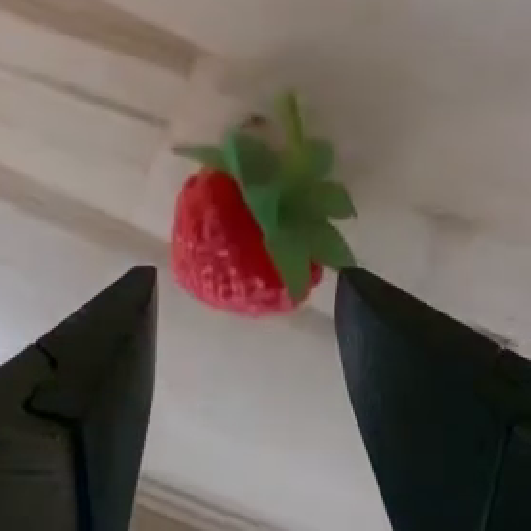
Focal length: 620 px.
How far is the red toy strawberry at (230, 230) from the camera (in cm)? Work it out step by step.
Actual size ~ 3.8 cm
Opposite edges: (172, 259), (332, 181)
Size in the image = sqrt((332 - 172)**2 + (259 - 181)**2) = 178 px
Depth = focal length * actual size / size in the image = 620 * 3.8 / 178 = 13.2 cm
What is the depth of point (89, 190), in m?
0.139
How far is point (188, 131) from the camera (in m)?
0.132
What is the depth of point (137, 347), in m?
0.082
